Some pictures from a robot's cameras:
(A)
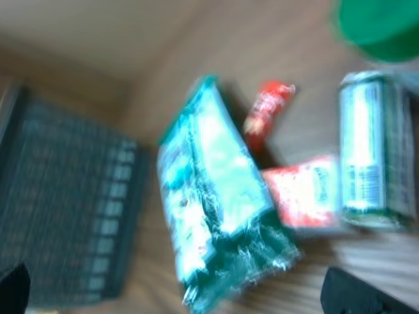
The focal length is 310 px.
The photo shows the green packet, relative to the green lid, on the left.
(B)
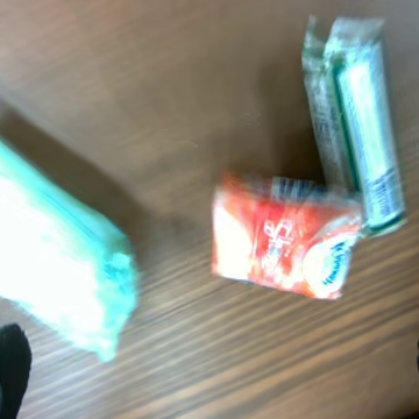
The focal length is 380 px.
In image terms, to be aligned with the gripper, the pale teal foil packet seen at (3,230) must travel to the right.
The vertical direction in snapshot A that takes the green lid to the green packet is down.
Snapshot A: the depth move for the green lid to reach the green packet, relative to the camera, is farther
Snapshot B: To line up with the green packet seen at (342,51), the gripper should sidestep right.
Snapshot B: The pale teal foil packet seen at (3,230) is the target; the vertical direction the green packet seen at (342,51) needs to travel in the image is down.
